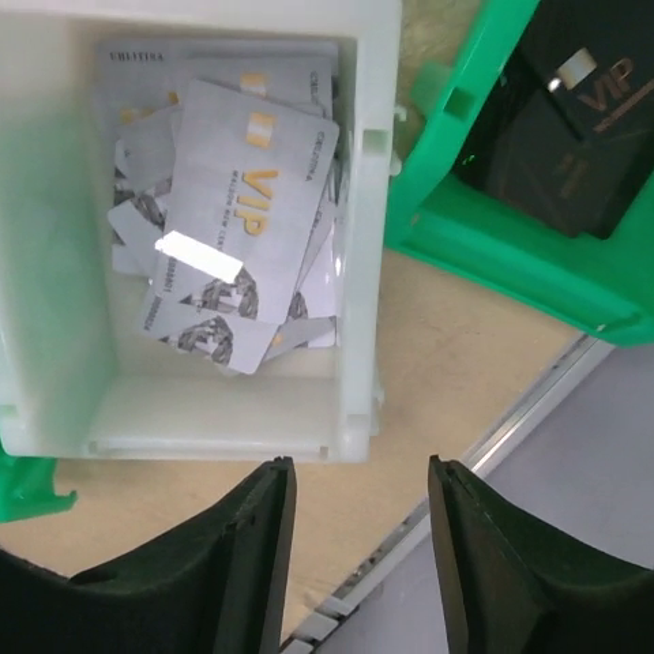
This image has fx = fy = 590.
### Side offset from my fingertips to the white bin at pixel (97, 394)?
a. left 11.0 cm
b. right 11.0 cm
a

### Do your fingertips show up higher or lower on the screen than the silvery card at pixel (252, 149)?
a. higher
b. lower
b

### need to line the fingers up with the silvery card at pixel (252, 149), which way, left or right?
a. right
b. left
b

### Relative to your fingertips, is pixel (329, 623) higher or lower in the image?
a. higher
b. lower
b

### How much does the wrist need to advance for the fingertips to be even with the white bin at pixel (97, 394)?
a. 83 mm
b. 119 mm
a

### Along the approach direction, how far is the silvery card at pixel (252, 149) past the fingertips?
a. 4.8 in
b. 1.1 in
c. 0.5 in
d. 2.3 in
a

